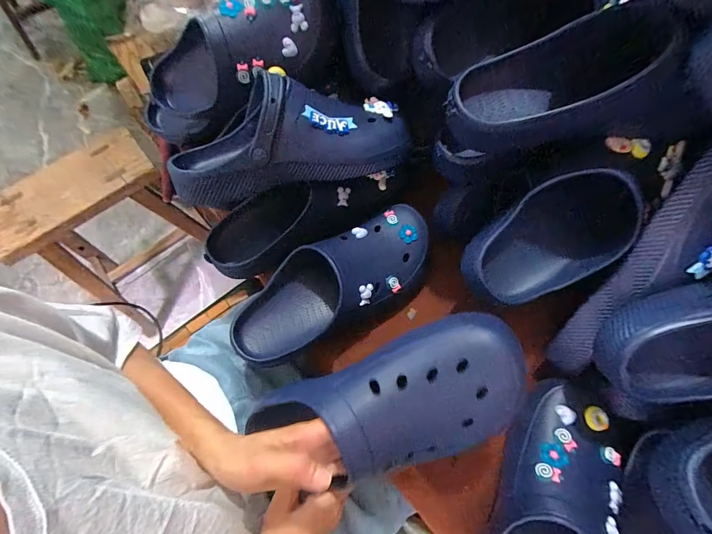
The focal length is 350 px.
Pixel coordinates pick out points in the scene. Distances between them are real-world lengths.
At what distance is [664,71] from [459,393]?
0.34 m

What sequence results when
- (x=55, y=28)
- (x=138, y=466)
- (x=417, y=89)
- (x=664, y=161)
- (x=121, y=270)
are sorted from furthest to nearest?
1. (x=55, y=28)
2. (x=121, y=270)
3. (x=417, y=89)
4. (x=664, y=161)
5. (x=138, y=466)

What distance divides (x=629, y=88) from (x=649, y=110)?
3.4 centimetres

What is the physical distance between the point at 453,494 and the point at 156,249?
1084 millimetres

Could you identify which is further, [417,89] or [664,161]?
[417,89]

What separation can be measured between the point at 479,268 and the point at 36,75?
9.304 feet

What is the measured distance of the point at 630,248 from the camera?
1.101ft

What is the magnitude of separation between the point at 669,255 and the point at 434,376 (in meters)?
0.24

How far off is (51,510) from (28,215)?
2.720ft

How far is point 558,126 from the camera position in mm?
381

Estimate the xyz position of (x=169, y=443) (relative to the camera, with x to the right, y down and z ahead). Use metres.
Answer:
(-0.151, 0.144, 0.282)

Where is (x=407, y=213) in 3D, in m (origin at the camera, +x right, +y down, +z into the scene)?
(0.072, -0.074, 0.475)

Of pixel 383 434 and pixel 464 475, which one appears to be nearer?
pixel 383 434

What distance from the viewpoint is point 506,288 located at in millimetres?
383

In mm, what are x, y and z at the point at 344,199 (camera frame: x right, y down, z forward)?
(-15, -91, 467)

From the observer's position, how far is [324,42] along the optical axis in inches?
17.03

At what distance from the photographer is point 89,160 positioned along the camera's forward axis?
2.661 feet

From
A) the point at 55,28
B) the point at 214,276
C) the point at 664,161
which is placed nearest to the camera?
the point at 664,161

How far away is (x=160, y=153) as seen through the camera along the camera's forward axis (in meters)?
0.76

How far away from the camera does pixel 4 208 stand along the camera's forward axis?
0.77 metres

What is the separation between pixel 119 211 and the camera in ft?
4.67

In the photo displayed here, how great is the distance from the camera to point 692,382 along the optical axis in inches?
12.19
